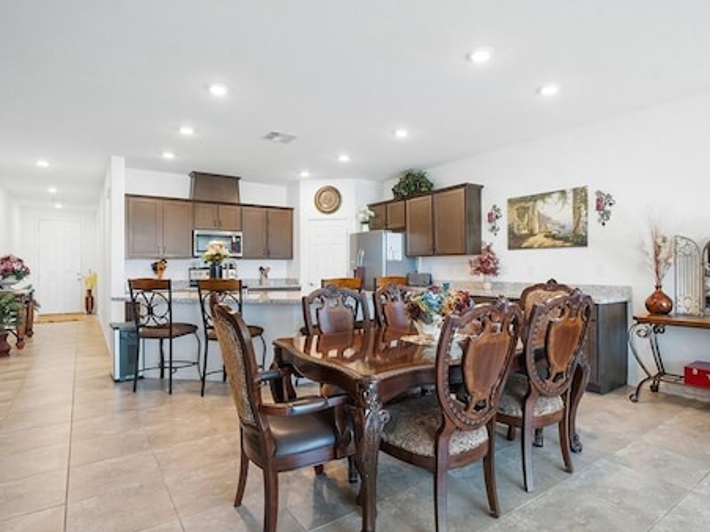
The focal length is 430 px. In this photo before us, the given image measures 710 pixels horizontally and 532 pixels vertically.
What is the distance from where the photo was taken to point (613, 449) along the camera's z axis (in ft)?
8.75

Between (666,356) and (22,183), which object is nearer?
(666,356)

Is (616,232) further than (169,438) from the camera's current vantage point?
Yes

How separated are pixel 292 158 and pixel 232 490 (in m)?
4.32

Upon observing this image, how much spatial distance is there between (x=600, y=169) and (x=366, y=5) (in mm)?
3103

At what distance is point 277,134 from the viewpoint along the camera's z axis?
4715 millimetres

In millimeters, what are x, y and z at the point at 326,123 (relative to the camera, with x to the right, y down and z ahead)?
(-276, -1437, 4344)

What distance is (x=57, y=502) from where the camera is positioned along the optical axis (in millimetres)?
2165

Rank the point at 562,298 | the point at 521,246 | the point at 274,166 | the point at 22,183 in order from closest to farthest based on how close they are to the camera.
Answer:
1. the point at 562,298
2. the point at 521,246
3. the point at 274,166
4. the point at 22,183

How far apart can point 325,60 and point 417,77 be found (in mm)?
736

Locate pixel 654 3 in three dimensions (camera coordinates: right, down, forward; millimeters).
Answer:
(1640, -1434, 2297)

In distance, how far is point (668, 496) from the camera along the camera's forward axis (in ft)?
6.93

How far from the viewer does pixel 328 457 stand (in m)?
1.89

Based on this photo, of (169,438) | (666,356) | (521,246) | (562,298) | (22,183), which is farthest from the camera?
(22,183)

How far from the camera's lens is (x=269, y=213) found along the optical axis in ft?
23.5

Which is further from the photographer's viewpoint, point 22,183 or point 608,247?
point 22,183

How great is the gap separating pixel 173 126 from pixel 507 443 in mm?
4158

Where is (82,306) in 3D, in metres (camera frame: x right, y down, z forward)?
(-6.56, 0.97, 10.64)

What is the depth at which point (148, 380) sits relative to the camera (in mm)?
4493

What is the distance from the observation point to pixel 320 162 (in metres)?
5.98

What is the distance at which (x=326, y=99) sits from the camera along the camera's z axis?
12.2 ft

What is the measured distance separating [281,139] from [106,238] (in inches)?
135

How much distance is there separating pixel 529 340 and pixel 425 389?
0.92 m
